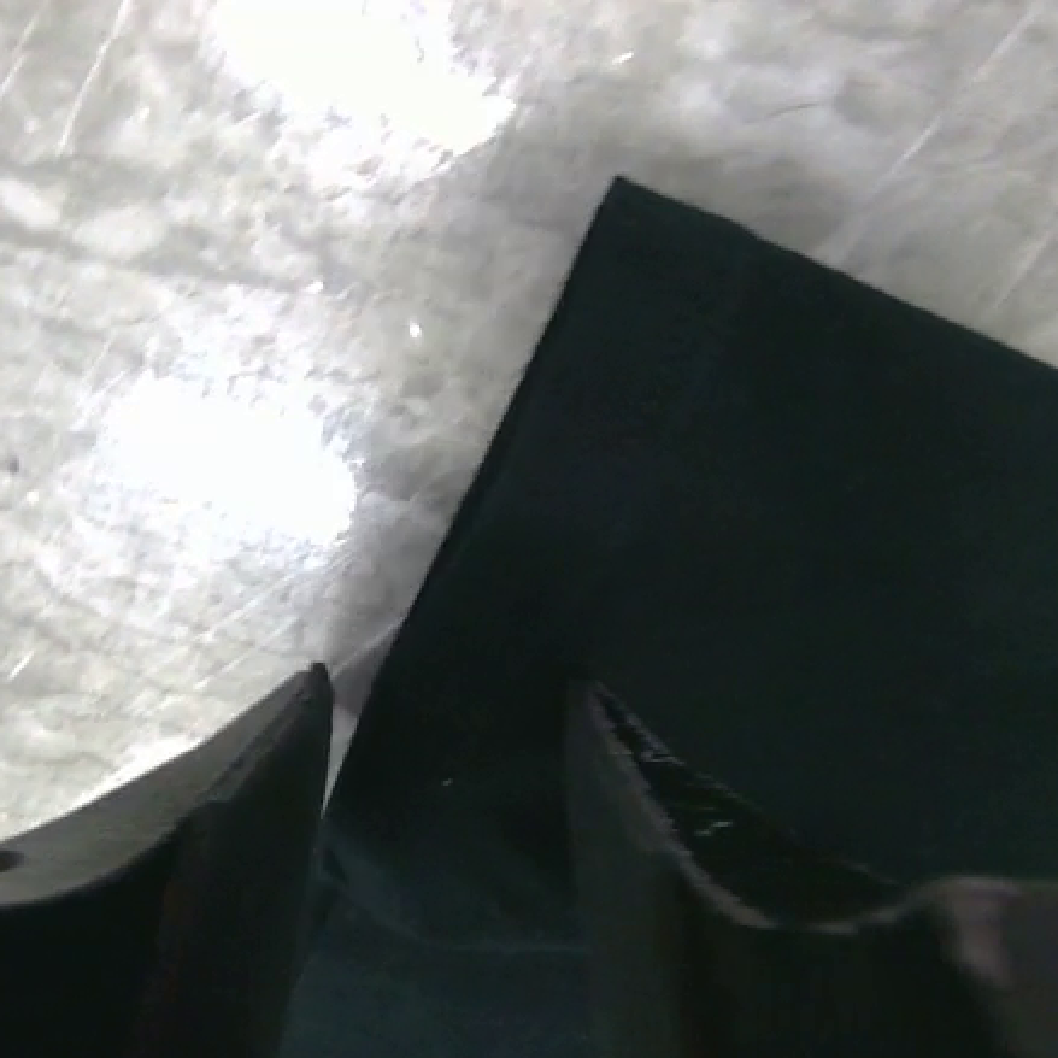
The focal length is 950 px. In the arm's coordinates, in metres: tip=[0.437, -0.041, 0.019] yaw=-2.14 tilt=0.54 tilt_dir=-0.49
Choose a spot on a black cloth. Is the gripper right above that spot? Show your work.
Black cloth: at (924, 589)
Going straight down, the gripper lands at: (449, 678)
Error right in the image ≈ 0.074 m
Error up in the image ≈ 0.019 m
Image right, in the arm's axes = (cos(yaw), sin(yaw)) = (cos(-2.14), sin(-2.14)) = (-0.539, -0.842)
Image up, in the arm's axes = (-sin(yaw), cos(yaw)) = (0.842, -0.539)
Move = error right * image right + error up * image up = 0.074 * (-0.539, -0.842) + 0.019 * (0.842, -0.539) = (-0.024, -0.073) m
New position = tip + move = (0.437, -0.041) + (-0.024, -0.073) = (0.413, -0.114) m
Distance to move = sqrt((-0.024)^2 + (-0.073)^2) = 0.077 m
Lined up (within 0.02 m)? 0.077 >= 0.02, so no
